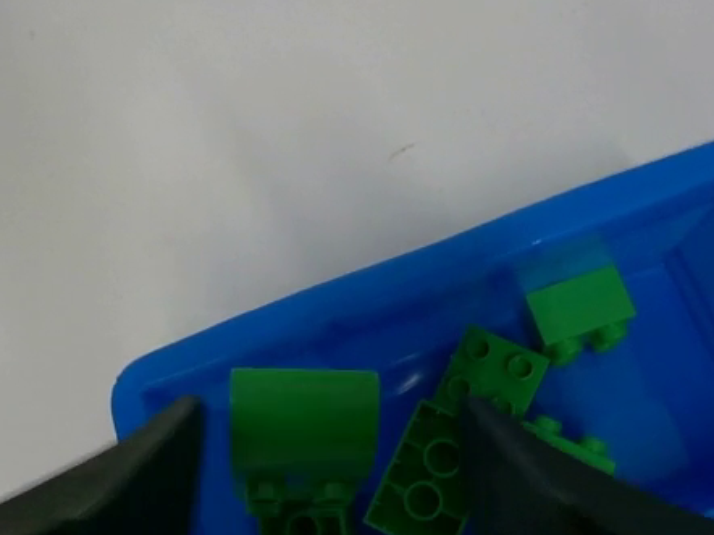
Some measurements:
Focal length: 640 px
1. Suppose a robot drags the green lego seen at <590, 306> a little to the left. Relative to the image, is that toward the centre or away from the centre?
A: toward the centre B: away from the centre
A
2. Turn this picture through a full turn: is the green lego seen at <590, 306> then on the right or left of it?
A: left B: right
B
